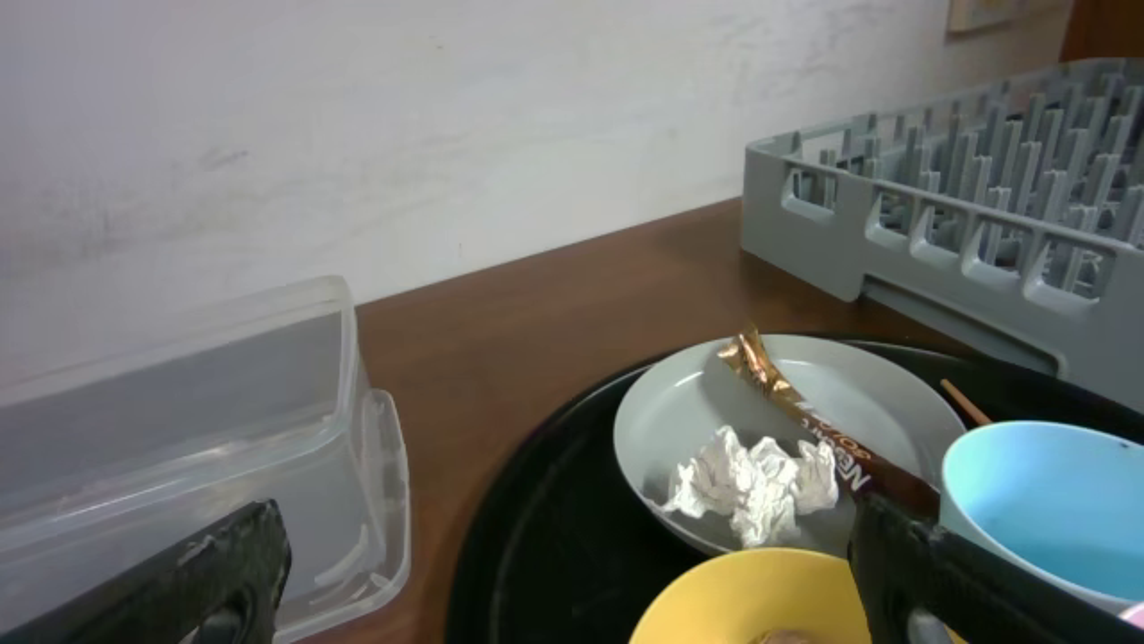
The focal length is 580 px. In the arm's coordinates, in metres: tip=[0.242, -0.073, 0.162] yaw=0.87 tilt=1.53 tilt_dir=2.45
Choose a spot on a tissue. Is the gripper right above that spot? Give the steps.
Tissue: at (751, 483)
Spot straight below the gripper: below the picture
Offset right in the picture ≈ 0.067 m
Offset up in the picture ≈ 0.136 m
Picture right, in the arm's axes = (cos(yaw), sin(yaw)) = (cos(0.87), sin(0.87)) = (0.645, 0.764)
Picture up, in the arm's axes = (-sin(yaw), cos(yaw)) = (-0.764, 0.645)
Move = offset right * picture right + offset up * picture up = 0.067 * (0.645, 0.764) + 0.136 * (-0.764, 0.645) = (-0.061, 0.139) m
New position = tip + move = (0.242, -0.073) + (-0.061, 0.139) = (0.181, 0.066) m
Length of the move = sqrt((-0.061)^2 + 0.139^2) = 0.152 m
Lined up (within 0.02 m)? 0.152 >= 0.02, so no
